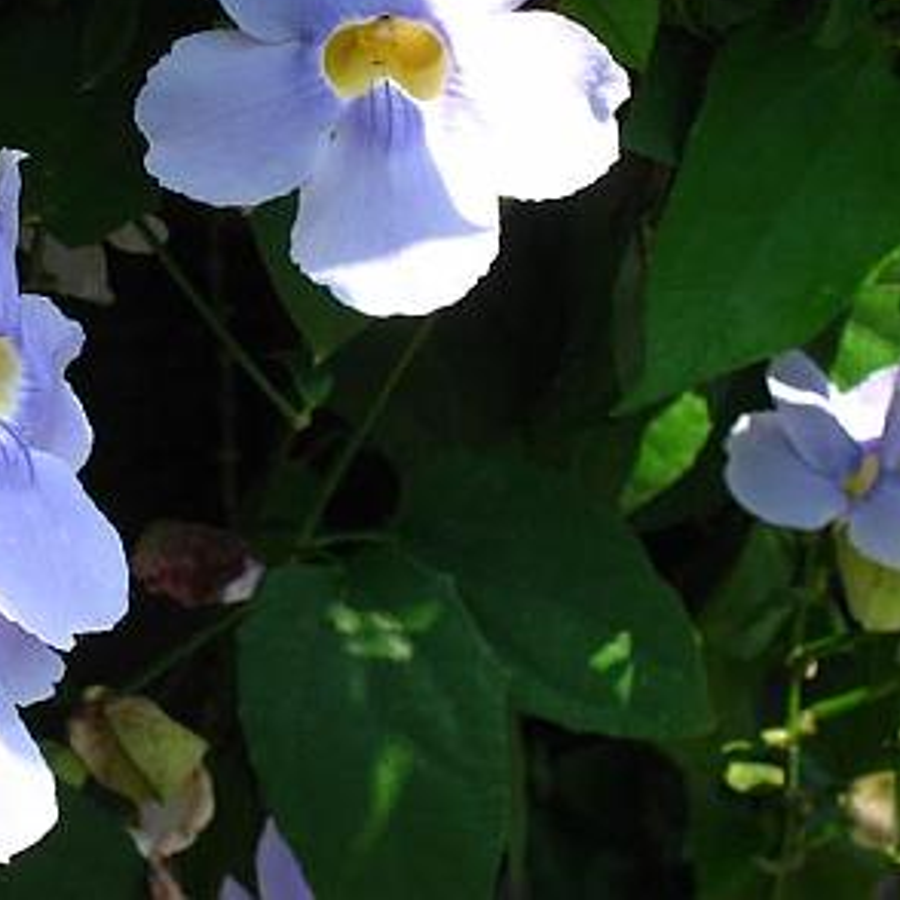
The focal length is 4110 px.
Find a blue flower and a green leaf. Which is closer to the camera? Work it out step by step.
Blue flower: at (387, 71), depth ≈ 67.2 cm
Green leaf: at (776, 206), depth ≈ 74.6 cm
Compare the depths: 67.2 < 74.6
Answer: blue flower
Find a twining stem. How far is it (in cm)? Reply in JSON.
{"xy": [362, 433], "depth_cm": 80.4}
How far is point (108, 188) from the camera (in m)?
0.726
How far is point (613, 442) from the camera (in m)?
0.842
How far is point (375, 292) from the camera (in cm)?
65.1
